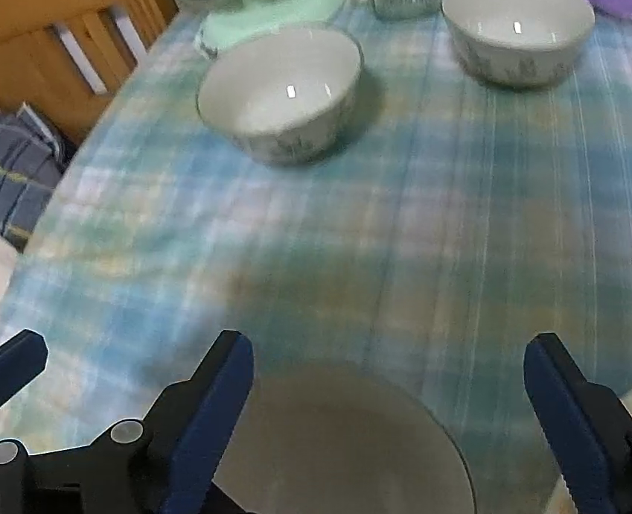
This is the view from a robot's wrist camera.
Relative to the camera, the spot at pixel (340, 201) sits at a depth of 325 millimeters.
The vector from the spot at pixel (13, 87) to the spot at pixel (85, 12) has a length of 391 millimeters.
The distance from the camera to the spot at pixel (13, 87) is 848 millimeters.
Taking depth into account, the spot at pixel (87, 53) and the spot at pixel (243, 30) are 455 millimeters apart.
Of the pair the spot at pixel (378, 51) and the spot at pixel (302, 246), the one farther out is the spot at pixel (378, 51).
Of the spot at pixel (85, 12) and the spot at pixel (243, 30), nearest the camera position is the spot at pixel (243, 30).
Relative to the camera, the spot at pixel (87, 53) sits at a depth of 715 millimeters.
